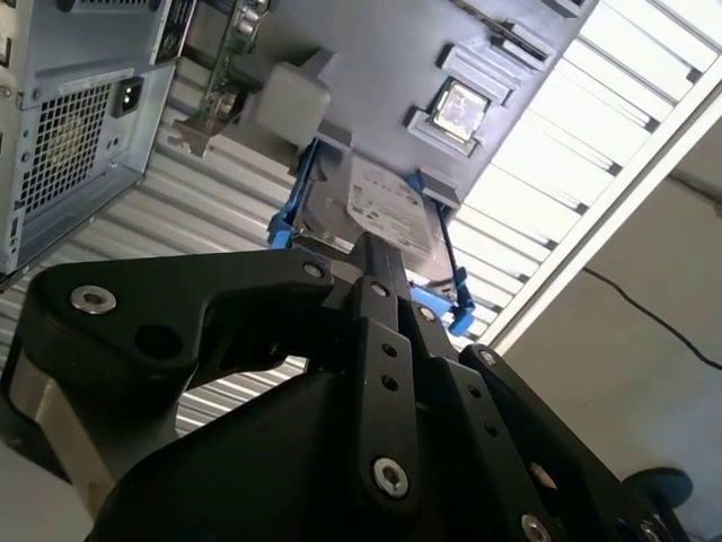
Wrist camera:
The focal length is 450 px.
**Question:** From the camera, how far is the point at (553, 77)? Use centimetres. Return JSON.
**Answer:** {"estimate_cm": 32.4}

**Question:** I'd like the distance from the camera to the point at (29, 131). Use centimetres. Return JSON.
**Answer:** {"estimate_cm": 18.6}

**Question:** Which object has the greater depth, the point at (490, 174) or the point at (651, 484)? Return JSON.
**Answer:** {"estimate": "point at (651, 484)"}

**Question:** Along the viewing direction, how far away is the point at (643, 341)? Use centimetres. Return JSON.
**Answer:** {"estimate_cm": 143.8}

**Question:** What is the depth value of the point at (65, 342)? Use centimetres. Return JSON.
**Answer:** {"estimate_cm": 6.4}

